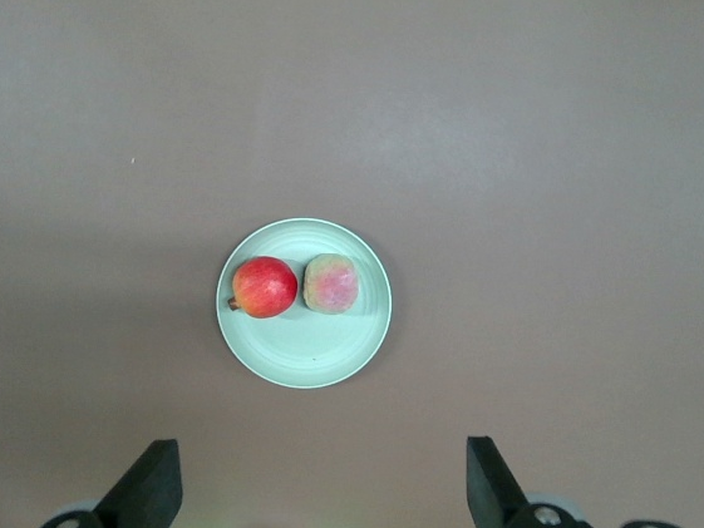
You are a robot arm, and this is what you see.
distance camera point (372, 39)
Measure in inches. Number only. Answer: 23.6
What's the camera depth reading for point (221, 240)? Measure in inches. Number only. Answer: 25.0
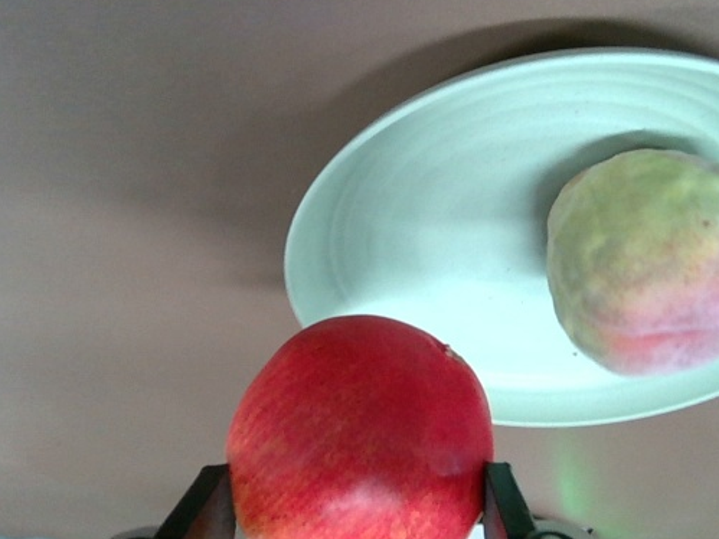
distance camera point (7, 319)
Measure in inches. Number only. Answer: 13.7
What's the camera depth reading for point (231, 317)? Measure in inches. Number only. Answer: 12.4
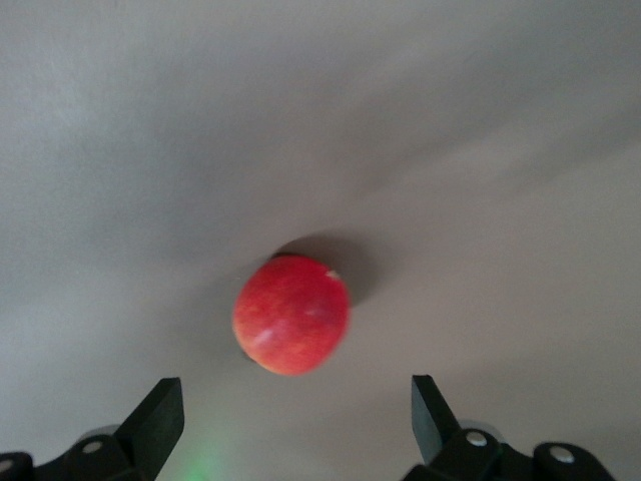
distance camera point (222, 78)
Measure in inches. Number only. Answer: 8.3
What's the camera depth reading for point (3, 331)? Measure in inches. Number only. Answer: 12.7
